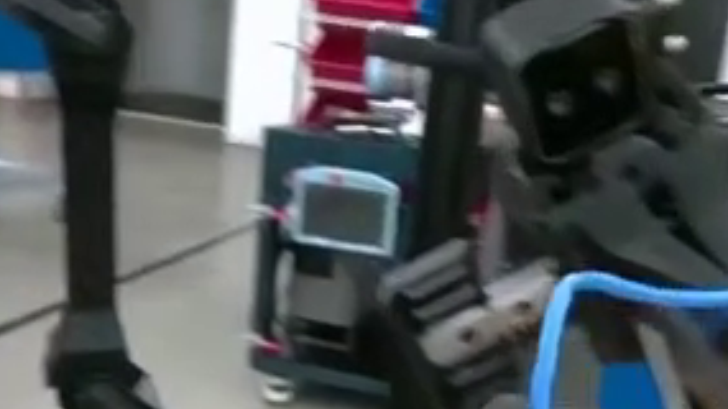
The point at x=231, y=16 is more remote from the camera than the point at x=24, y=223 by 153 centimeters.
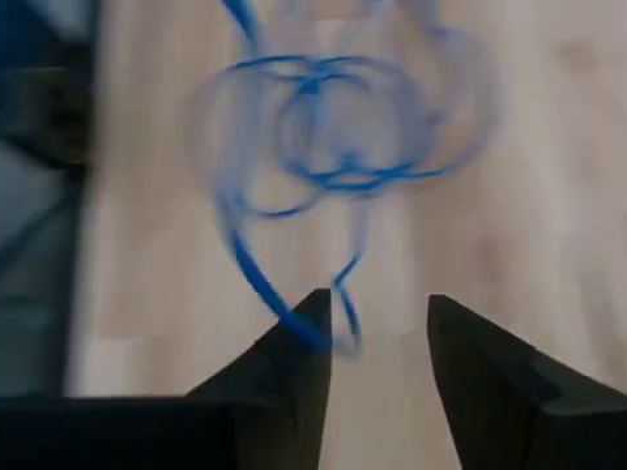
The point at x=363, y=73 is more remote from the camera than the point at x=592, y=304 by 7 centimeters.
